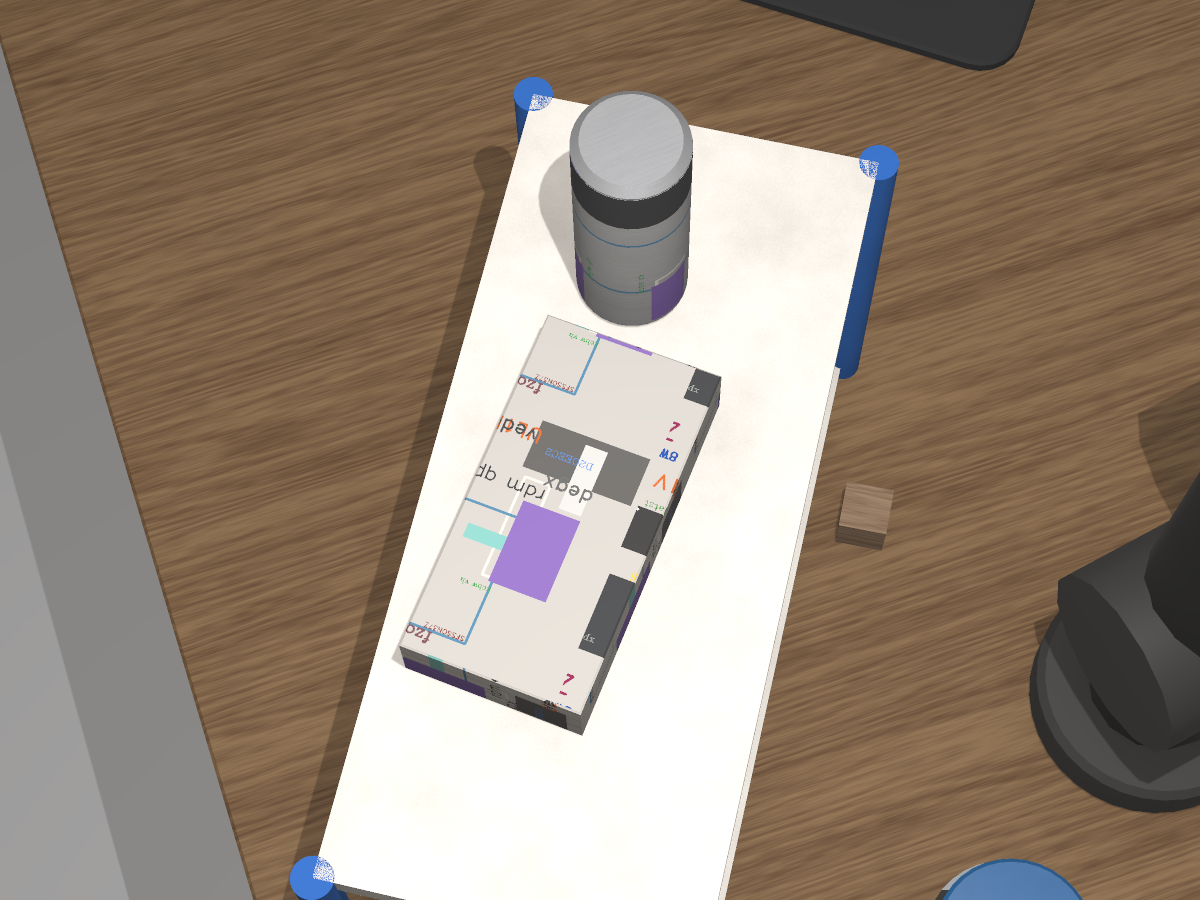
- Please tell me the depth of the box located at <562, 524> as seen from the camera.
- 3.6 ft
- Please tell me the depth of the block located at <864, 516> as seen from the camera.
- 4.4 ft
- Please tell me the depth of the can located at <631, 206> as seen from the camera.
- 3.4 ft
- Please tell me the depth of pixel <255, 441> as seen from the camera.
- 4.6 ft
- Please tell me the depth of pixel <1035, 653> as seen from the camera.
- 4.4 ft
- Please tell me the depth of pixel <931, 7> as seen from the camera.
- 4.9 ft
